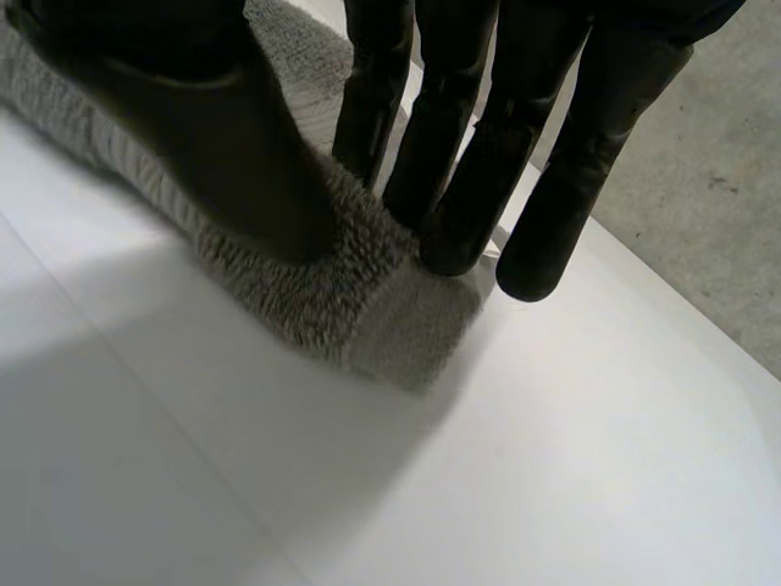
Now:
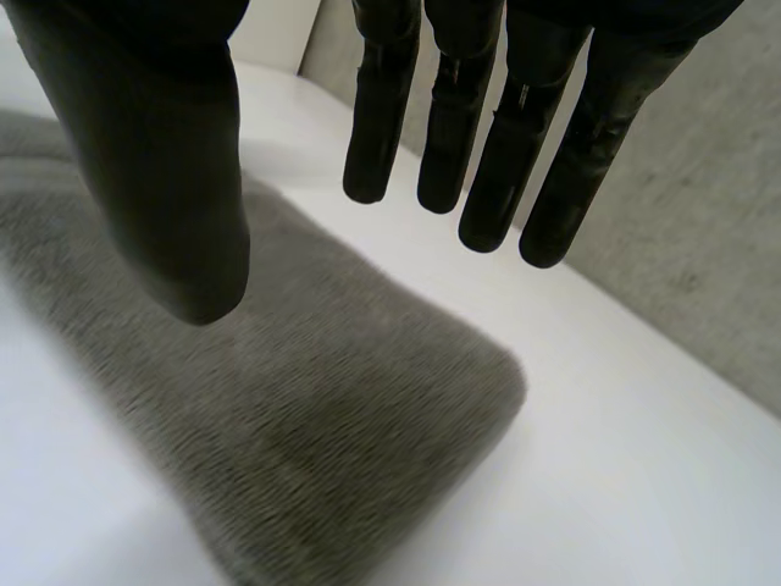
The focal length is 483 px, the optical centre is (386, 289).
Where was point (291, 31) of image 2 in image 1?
out of view
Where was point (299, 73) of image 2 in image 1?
out of view
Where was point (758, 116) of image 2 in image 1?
out of view
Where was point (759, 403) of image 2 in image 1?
[598, 220]
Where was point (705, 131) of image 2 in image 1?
out of view
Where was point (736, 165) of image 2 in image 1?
out of view
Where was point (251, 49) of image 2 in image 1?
out of view
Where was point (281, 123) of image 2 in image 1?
out of view
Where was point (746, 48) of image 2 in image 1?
out of view
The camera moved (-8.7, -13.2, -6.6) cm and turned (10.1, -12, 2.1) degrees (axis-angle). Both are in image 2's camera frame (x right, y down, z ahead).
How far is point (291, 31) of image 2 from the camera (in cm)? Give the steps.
In image 1: out of view, so can't triangulate
Depth by eye ≈ 88.2 cm
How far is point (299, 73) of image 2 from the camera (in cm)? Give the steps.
In image 1: out of view, so can't triangulate
Depth by eye ≈ 95.4 cm
